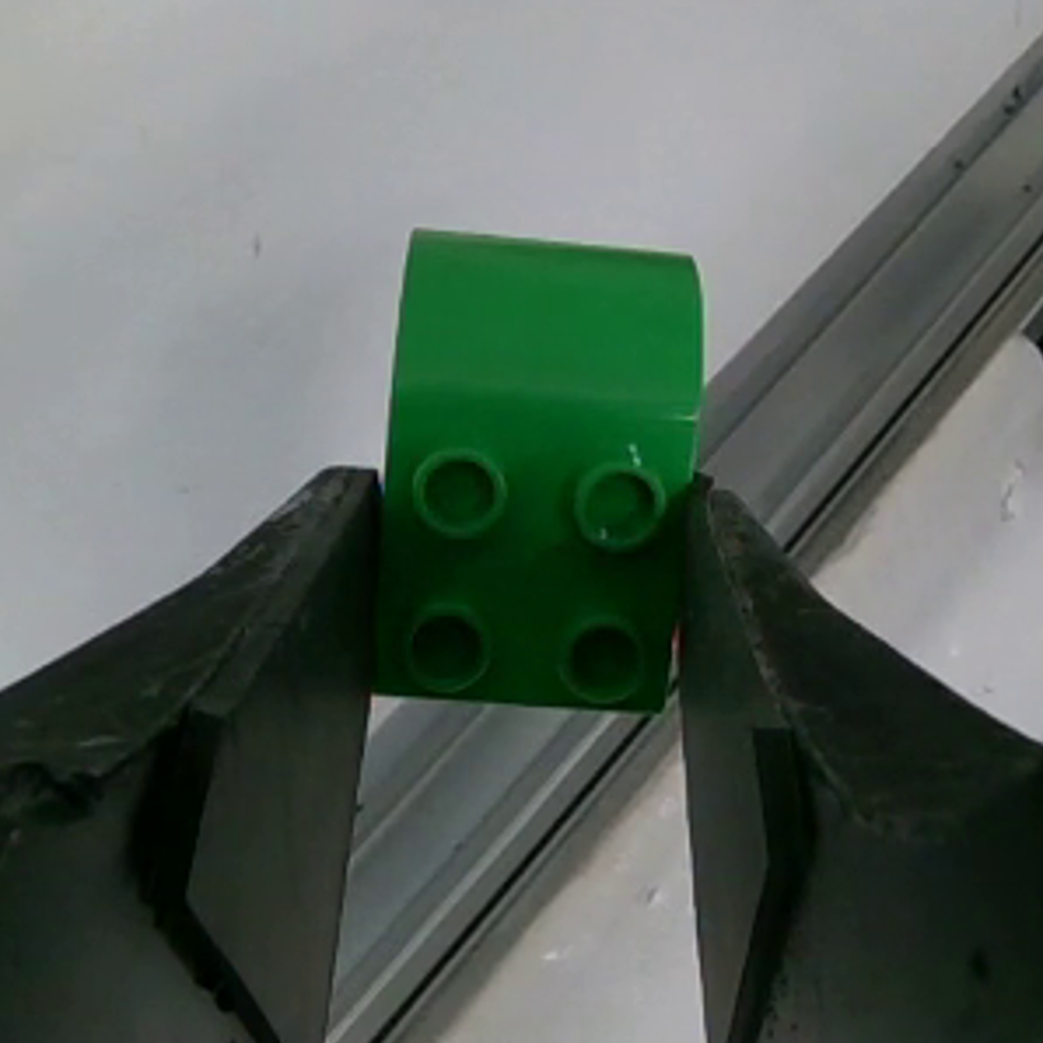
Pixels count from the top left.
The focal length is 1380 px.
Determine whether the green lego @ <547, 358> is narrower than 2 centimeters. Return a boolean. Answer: False
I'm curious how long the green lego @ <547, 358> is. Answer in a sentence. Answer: I'd put the green lego @ <547, 358> at 4.8 centimeters.
